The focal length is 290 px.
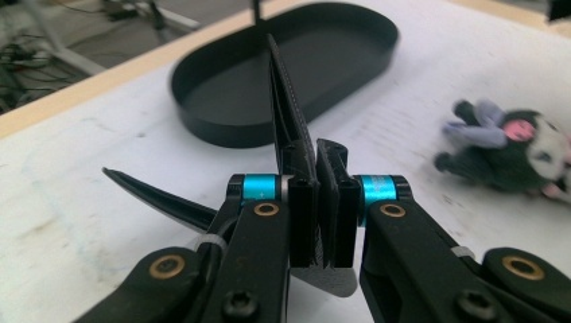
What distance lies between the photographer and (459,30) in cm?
42.7

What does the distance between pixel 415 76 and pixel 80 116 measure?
0.38 m

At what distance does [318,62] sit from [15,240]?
340 mm

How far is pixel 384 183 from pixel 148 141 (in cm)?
25.2

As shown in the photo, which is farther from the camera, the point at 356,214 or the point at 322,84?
the point at 322,84

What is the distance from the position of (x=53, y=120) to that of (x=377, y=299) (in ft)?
1.17

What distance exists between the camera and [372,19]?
1.299ft

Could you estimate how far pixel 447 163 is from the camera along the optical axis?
239mm

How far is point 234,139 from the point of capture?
266 mm

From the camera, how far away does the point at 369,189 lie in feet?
0.29

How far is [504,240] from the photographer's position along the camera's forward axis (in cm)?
21.9

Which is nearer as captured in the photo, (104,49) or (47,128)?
(47,128)

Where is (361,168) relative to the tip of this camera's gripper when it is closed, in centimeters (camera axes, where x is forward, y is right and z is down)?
(14.7, 5.8, -0.1)

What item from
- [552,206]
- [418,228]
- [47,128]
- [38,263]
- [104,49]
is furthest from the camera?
[104,49]

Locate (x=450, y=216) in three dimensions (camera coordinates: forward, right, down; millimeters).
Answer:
(231, 131, 43)

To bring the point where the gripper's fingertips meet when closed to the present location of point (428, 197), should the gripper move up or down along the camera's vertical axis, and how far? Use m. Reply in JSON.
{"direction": "down", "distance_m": 0.022}

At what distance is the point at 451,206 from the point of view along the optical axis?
237mm

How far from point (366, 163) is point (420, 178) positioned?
0.05 meters

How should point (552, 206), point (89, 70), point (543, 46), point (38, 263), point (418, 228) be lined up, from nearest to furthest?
point (418, 228) → point (38, 263) → point (552, 206) → point (543, 46) → point (89, 70)

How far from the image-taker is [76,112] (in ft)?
1.01

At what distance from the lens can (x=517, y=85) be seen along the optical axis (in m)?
0.34

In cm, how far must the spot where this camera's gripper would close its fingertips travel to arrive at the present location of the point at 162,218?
16.1

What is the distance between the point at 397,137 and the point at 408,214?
230 millimetres

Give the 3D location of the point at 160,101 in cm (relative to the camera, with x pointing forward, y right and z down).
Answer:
(31.8, -13.6, -6.6)

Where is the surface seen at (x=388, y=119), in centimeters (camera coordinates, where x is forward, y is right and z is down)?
(30.3, 10.7, -4.4)

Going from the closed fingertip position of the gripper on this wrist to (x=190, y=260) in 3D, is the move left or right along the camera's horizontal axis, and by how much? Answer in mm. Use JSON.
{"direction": "left", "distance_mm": 29}
